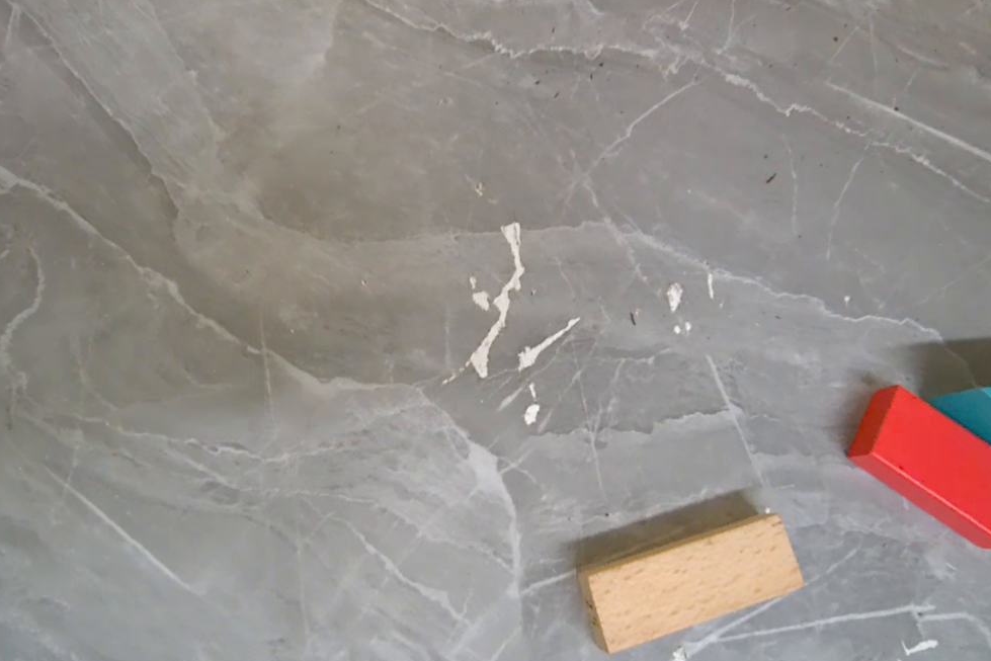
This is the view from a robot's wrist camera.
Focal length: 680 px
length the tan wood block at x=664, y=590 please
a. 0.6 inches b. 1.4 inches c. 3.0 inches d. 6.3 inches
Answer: c
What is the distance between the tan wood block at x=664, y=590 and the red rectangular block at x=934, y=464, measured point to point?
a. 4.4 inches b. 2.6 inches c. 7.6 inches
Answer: a
